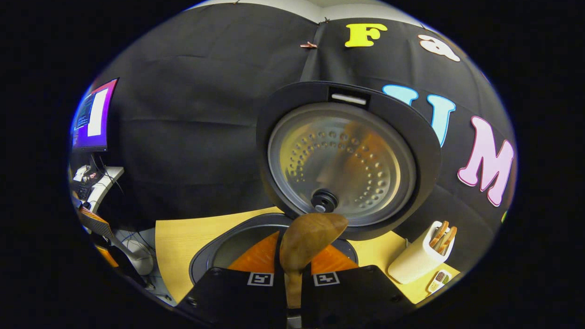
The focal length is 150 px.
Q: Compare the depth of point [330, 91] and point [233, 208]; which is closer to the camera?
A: point [330, 91]
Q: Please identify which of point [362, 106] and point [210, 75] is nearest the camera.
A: point [362, 106]
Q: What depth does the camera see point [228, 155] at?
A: ~96.6cm
